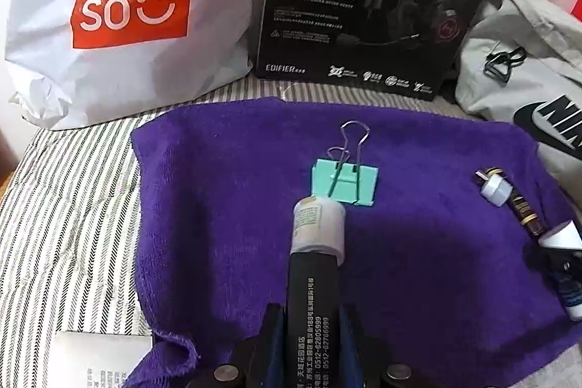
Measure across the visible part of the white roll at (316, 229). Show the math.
Actual span ≈ 2.7 cm
Edge pixels: (293, 228), (343, 231)
Apparent span = √((343 − 293)² + (231 − 228)²) = 50 px
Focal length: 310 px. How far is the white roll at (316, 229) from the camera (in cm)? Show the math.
Depth = focal length × actual span / apparent span = 310 × 2.7 / 50 = 16.7 cm
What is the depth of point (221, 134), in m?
0.200
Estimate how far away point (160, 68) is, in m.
0.193
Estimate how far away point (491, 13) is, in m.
0.235
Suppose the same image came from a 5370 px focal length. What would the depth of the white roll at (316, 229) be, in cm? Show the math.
Depth = focal length × actual span / apparent span = 5370 × 2.7 / 50 = 290.0 cm
